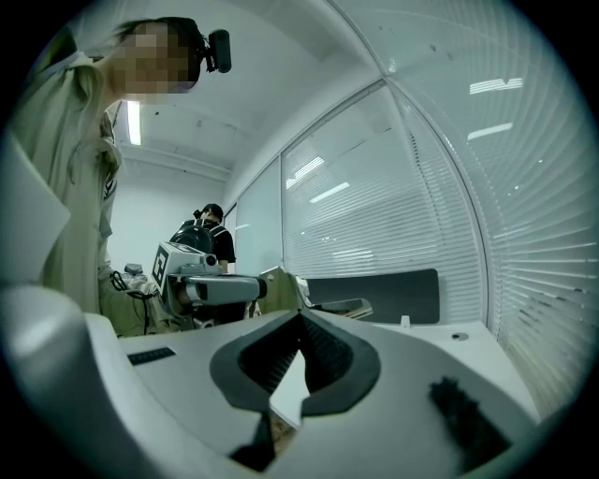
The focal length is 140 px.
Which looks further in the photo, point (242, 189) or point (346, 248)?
point (242, 189)

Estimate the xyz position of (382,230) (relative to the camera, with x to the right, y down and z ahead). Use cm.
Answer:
(43.7, -3.9, 69.2)

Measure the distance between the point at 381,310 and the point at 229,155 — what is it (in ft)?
12.494

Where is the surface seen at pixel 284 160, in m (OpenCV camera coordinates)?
(-0.171, -0.867, 1.459)

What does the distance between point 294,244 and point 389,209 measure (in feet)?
2.437

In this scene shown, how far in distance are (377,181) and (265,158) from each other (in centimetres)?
163.0

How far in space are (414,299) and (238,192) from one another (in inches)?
109.42

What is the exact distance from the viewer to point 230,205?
2.643 m

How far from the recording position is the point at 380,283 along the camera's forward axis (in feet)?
1.991

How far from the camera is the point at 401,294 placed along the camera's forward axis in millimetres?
528

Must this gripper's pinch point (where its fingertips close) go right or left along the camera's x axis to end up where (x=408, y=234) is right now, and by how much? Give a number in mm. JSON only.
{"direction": "right", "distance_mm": 537}

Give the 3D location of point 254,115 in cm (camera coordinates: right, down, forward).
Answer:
(-85.2, -226.3, 205.9)

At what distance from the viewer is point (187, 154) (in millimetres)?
2590

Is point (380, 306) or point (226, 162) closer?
point (380, 306)

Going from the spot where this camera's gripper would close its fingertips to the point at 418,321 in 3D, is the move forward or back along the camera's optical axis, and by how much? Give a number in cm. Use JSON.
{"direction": "forward", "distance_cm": 34.3}

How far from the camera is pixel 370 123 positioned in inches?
30.97

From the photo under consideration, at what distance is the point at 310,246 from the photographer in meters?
1.036

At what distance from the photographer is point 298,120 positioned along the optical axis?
4.597 ft

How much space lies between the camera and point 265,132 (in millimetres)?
2044

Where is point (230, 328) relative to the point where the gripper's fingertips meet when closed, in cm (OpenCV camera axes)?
(-3.2, -0.2, -4.0)

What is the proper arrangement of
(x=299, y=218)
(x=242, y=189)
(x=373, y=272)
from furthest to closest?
(x=242, y=189) → (x=299, y=218) → (x=373, y=272)

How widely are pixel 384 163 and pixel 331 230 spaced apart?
534mm

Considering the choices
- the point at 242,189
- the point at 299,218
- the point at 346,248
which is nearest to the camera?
the point at 346,248

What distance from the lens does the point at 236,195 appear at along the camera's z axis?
247.5 centimetres

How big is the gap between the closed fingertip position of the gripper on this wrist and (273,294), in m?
0.055

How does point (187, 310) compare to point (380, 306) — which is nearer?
point (187, 310)

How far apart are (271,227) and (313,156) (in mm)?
783
